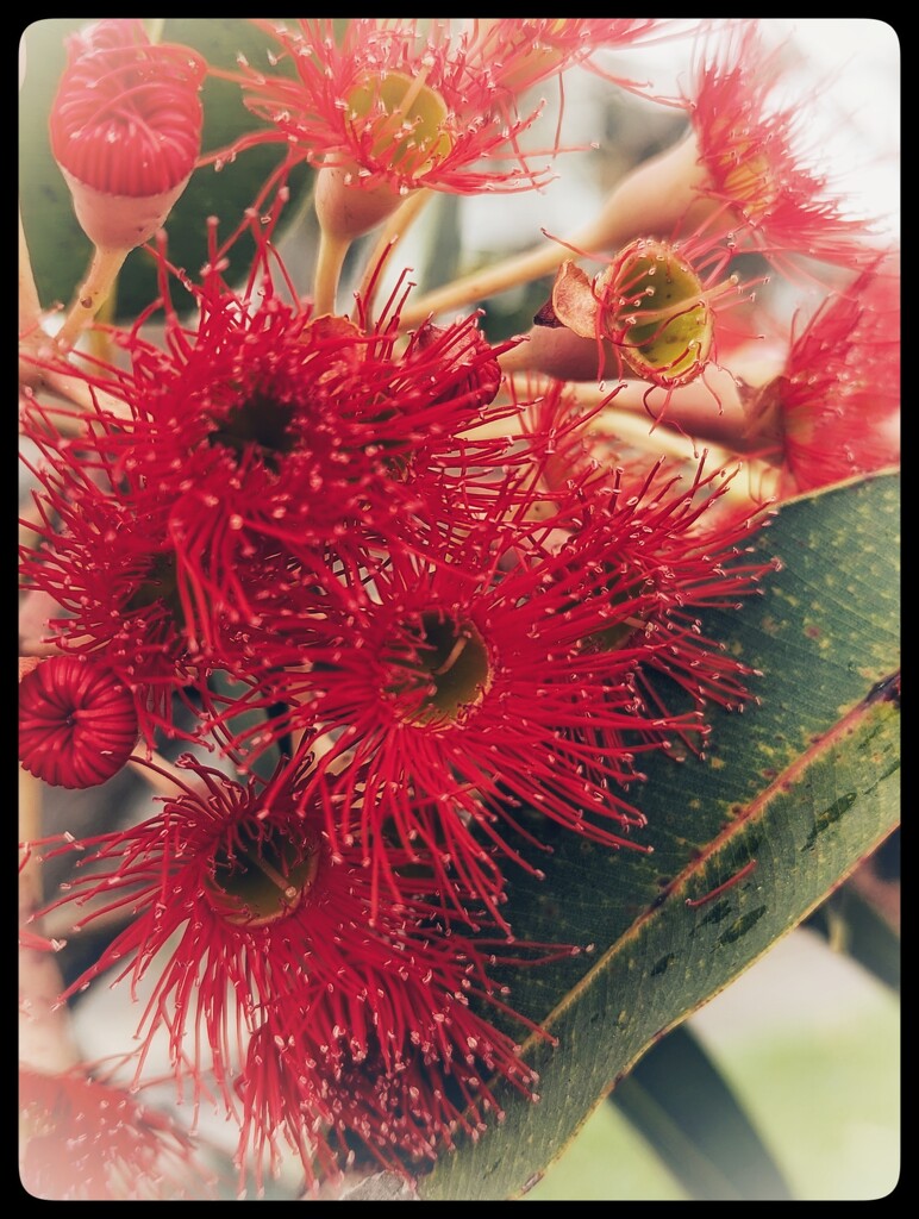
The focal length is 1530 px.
What's the span of the flower cap located at (126, 129) along its longest direction?
around 2.4 centimetres
The cluster of red flowers — how long is it?
My estimate is 12.7 centimetres.
Compute the real length of the yellow-green flower center located at (658, 313).
close to 1.6 centimetres
What's the distance to the yellow-green flower center located at (658, 313) from the camera position?
The depth is 16.3 centimetres.
I need the width of the cluster of red flowers.
About 8.0 centimetres, judging by the image.
